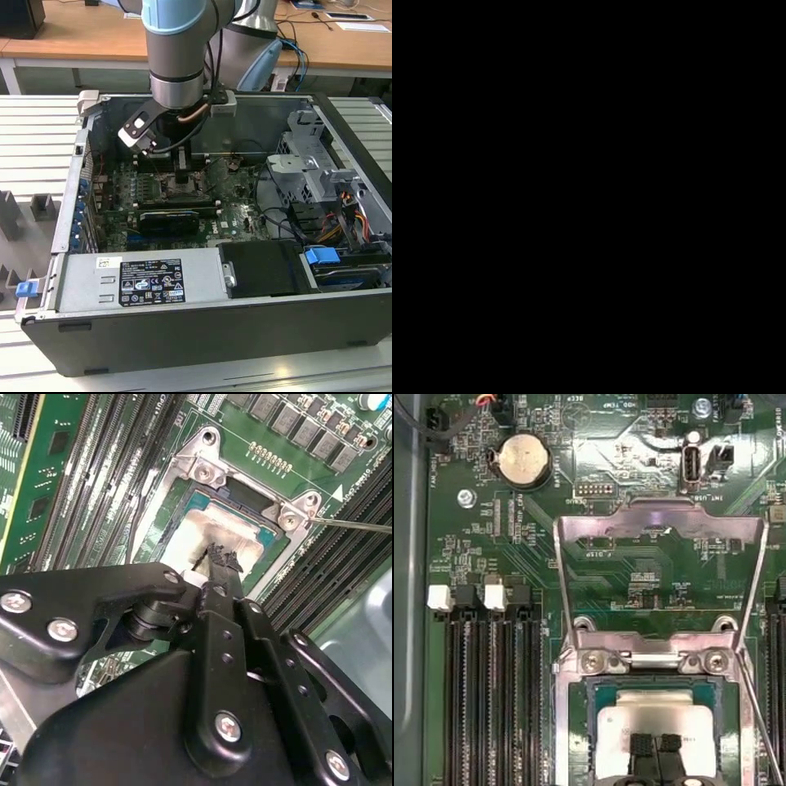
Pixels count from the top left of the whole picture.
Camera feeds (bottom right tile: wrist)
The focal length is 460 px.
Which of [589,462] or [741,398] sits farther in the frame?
[589,462]

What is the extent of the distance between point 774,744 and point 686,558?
7.8 cm

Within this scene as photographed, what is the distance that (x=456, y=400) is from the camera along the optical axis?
189 mm

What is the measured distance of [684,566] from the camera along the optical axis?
177mm

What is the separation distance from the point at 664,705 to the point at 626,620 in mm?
35

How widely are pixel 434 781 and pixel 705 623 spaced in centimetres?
12.1

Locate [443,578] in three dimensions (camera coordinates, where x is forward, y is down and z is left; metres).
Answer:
(0.187, -0.004, 0.058)

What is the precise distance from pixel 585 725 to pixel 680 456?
0.111 m

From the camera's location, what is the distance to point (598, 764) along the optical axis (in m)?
0.169

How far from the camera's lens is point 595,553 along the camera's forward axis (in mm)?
181

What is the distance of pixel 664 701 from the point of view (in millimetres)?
166

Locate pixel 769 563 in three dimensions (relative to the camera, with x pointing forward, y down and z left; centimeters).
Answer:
(17.3, -1.0, -7.0)

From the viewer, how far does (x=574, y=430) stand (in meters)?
0.184

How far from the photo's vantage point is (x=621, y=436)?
181 millimetres

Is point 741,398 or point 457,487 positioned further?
point 457,487

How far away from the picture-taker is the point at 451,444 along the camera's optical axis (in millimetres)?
189
